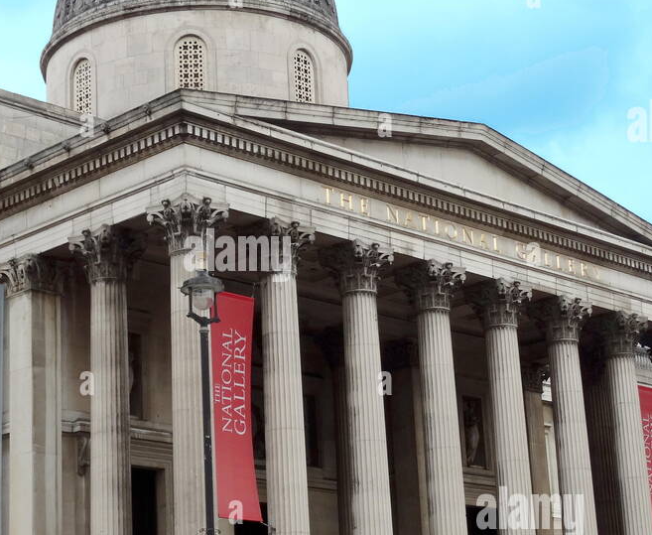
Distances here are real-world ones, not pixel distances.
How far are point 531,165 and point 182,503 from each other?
40.1 ft

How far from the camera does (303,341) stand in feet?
120

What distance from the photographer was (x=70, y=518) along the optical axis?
29206mm

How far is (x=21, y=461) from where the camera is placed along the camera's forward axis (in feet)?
95.1

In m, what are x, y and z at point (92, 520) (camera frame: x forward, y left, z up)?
(27.43, 4.14, -4.49)

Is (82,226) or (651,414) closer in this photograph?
(82,226)

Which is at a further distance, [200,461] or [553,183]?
[553,183]

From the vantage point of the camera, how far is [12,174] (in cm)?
3030

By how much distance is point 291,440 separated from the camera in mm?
27589

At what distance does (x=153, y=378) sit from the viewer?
104 ft

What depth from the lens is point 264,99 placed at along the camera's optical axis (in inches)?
1128

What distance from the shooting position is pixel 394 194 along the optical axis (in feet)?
103

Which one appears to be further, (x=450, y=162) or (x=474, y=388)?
(x=474, y=388)

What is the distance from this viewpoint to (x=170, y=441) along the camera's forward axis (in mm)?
31457

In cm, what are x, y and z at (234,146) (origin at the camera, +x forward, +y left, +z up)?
(2829, 166, 220)

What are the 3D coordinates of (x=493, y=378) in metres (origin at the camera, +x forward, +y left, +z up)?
(32.99, -3.52, -2.34)

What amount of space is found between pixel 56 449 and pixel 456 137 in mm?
10534

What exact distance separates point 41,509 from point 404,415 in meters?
11.1

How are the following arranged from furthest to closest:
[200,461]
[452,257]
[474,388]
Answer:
1. [474,388]
2. [452,257]
3. [200,461]

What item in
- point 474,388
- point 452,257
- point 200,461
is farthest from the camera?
point 474,388

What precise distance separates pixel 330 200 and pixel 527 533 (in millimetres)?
7989

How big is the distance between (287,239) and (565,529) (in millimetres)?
9552

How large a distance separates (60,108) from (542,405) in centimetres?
1617
